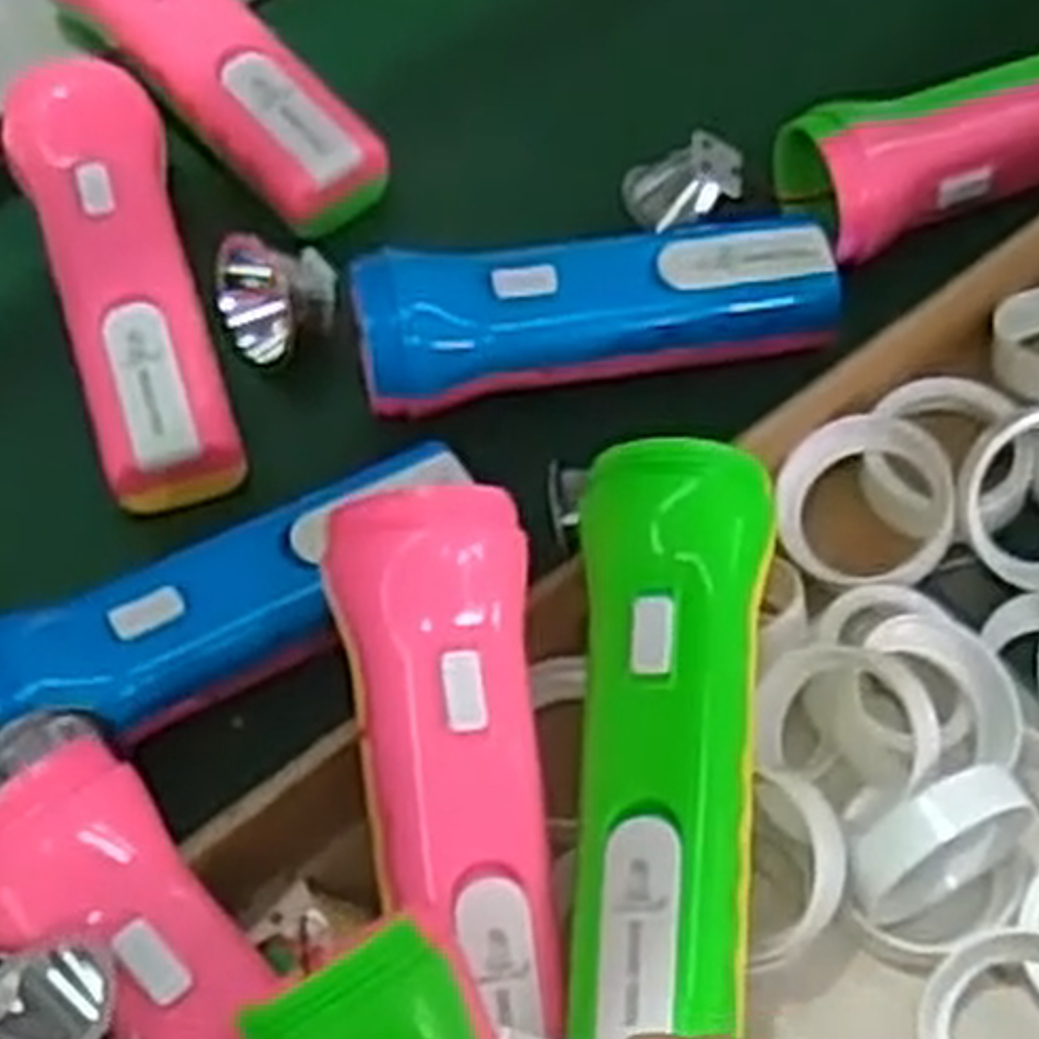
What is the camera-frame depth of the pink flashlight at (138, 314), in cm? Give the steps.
Opposite edges: (60, 59), (196, 505)
True span across the line of sight ≈ 15.5 cm
Span in pixels = √((196 - 60)² + (505 - 59)²) = 466 px
Focal length ≈ 1670 px
Depth = focal length × true span / span in pixels = 1670 × 15.5 / 466 = 55.5 cm
